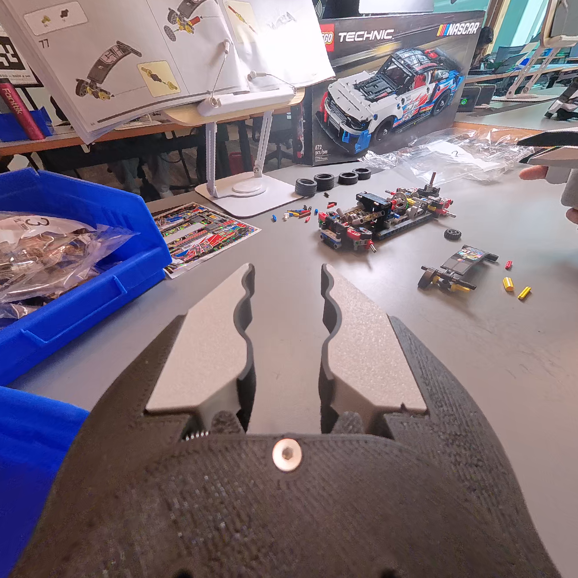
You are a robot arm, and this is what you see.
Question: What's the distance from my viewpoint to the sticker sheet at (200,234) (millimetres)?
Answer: 396 millimetres

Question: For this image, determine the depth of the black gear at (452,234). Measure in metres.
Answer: 0.344 metres

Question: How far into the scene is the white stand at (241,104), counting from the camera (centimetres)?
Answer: 36.8 centimetres

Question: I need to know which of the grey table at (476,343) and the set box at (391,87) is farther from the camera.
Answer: The set box

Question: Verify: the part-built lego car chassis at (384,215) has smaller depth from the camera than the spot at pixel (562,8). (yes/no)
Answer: Yes

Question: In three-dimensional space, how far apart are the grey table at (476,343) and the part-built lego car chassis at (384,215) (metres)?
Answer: 0.203 metres

